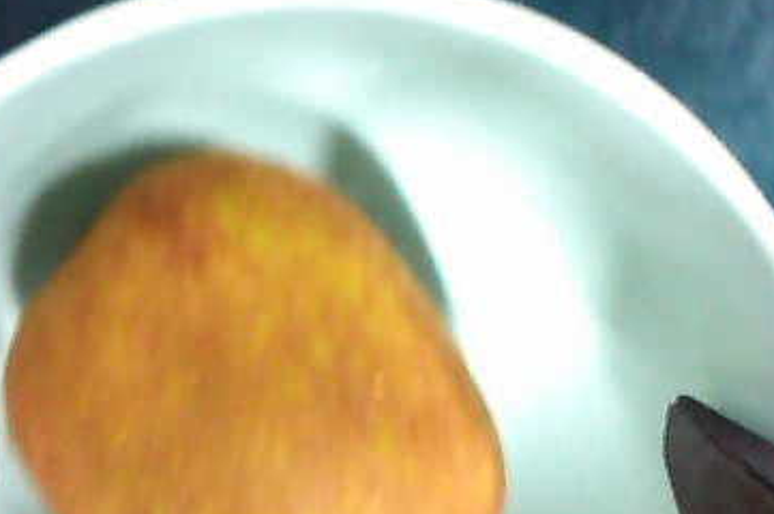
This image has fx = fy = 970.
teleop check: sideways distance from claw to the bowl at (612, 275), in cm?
right 4.0
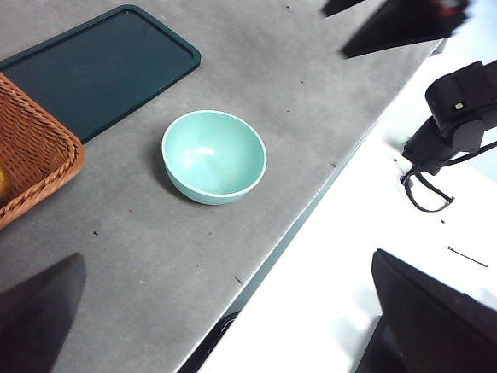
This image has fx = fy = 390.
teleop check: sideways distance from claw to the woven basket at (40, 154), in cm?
left 20.3
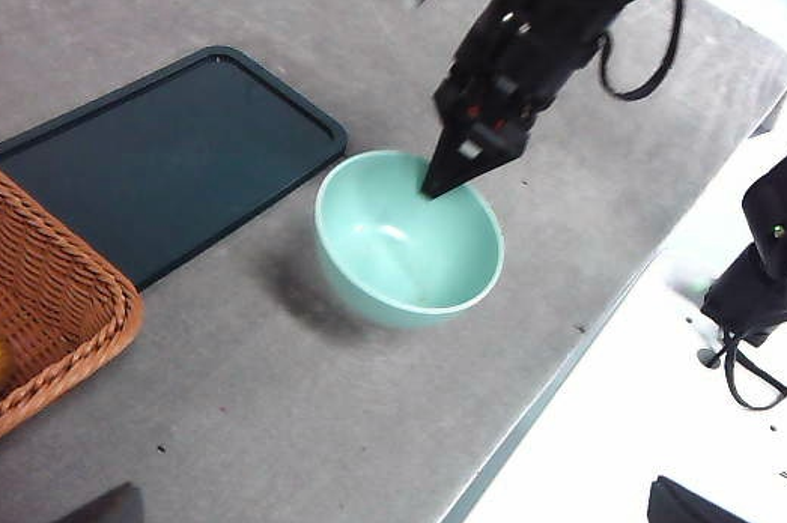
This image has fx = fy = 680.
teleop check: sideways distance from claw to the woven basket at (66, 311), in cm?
left 20.0
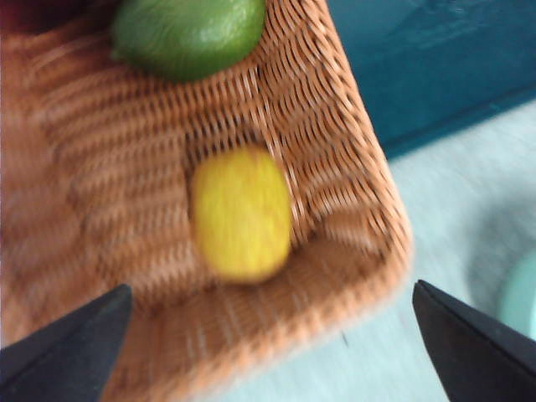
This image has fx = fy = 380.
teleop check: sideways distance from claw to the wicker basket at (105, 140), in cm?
left 10.1
